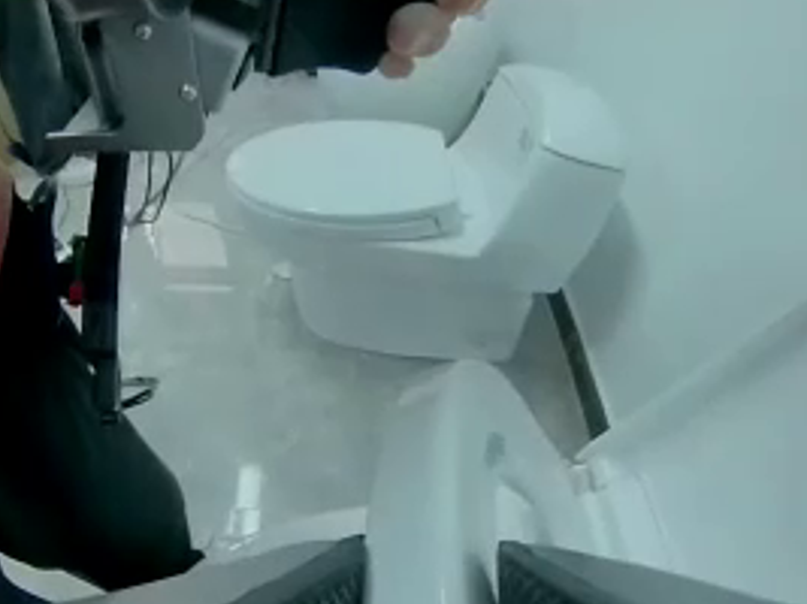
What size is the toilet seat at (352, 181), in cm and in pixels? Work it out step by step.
True size ≈ 39.0 cm
Edges: (231, 181), (454, 181)
Size in the image = 454 - 231 = 223 px
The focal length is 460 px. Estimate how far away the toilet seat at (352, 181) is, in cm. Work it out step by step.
Depth = focal length · true size / size in the image = 460 · 39.0 / 223 = 80.4 cm
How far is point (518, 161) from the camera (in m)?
0.75
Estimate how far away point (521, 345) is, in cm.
118.3
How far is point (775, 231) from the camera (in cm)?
56.0
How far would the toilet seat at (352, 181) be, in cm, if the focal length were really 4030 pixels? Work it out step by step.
Depth = focal length · true size / size in the image = 4030 · 39.0 / 223 = 704.8 cm
